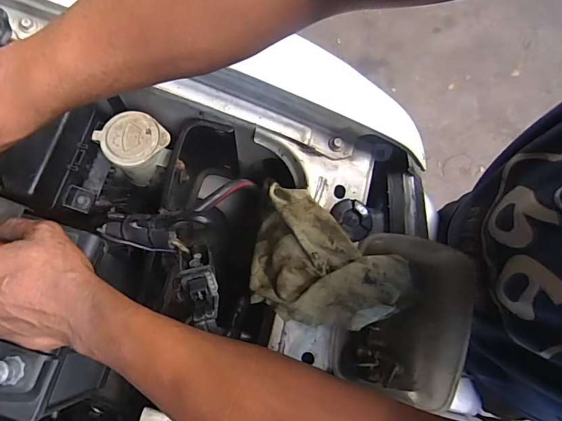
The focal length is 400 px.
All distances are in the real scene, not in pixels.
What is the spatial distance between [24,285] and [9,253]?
0.027m

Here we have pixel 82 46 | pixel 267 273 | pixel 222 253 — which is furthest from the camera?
pixel 222 253

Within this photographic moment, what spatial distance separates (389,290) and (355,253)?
4.7cm

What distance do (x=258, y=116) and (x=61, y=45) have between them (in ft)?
0.667

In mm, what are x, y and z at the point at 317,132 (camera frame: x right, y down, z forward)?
(38, -83, 426)

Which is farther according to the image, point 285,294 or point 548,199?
point 285,294

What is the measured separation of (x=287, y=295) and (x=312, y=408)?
0.446ft

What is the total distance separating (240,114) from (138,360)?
252 mm

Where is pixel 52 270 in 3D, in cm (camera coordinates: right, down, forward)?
(-18.0, 4.8, 29.9)

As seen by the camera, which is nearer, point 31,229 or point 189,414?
point 189,414

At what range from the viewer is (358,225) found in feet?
1.258

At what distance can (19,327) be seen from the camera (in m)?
0.295

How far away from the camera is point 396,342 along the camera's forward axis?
39.4 cm

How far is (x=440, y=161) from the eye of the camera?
151.1 cm

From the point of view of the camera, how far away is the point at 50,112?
0.862 ft

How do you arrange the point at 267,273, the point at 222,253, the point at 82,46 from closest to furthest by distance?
the point at 82,46 → the point at 267,273 → the point at 222,253

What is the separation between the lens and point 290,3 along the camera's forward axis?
24.2 centimetres

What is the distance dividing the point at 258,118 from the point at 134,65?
17.2 cm

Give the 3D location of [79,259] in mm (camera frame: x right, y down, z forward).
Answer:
(-169, 41, 320)

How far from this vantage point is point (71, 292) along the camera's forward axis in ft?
0.985

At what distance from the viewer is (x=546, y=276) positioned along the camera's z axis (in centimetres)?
29.1

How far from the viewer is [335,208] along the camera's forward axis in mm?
388

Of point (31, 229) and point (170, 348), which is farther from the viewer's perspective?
point (31, 229)
